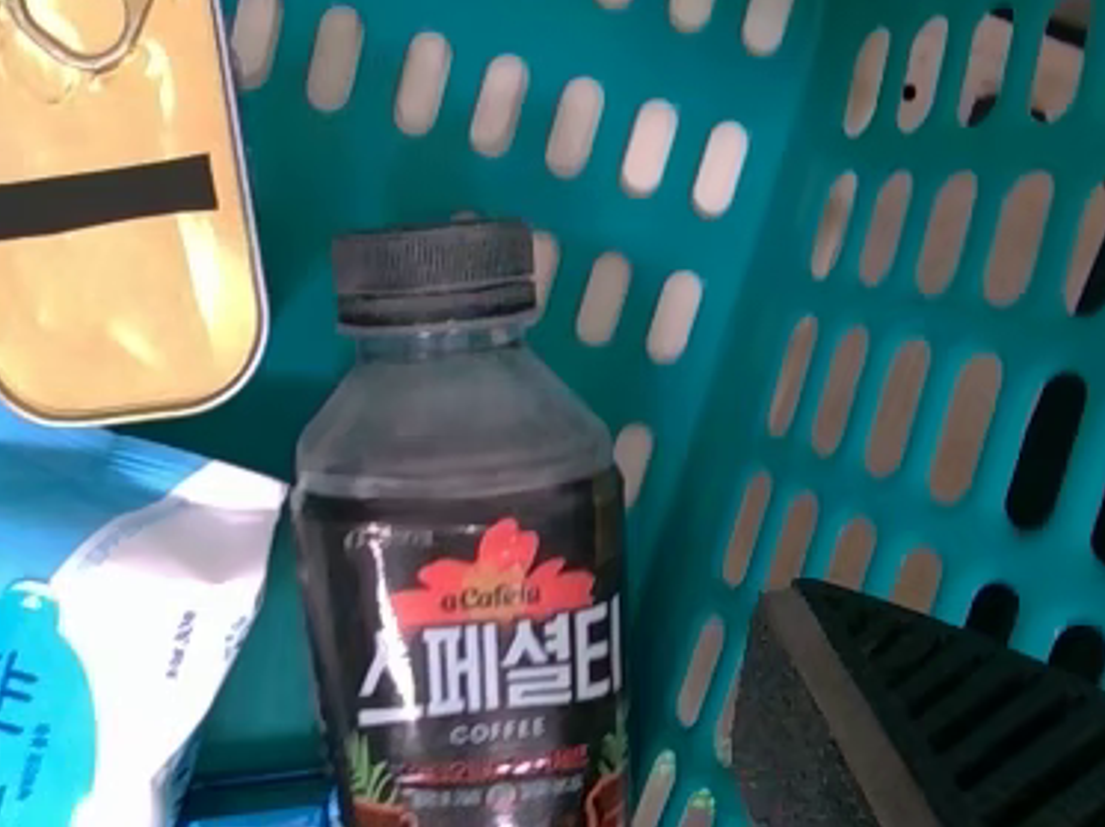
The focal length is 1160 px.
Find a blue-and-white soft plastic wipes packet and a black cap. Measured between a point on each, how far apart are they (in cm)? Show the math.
Blue-and-white soft plastic wipes packet: pixel (78, 567), depth ≈ 23.1 cm
Black cap: pixel (425, 277), depth ≈ 21.5 cm
Gap across the image ≈ 8.8 cm
Depth gap = 23.1 - 21.5 = 1.6 cm
Distance = √(gap across the image² + depth gap²) = √(8.8² + 1.6²) = 8.9 cm
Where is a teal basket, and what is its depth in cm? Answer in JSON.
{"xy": [748, 54], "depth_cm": 26.2}
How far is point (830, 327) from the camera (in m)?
0.238
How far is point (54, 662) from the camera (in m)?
0.230
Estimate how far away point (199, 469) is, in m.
0.247
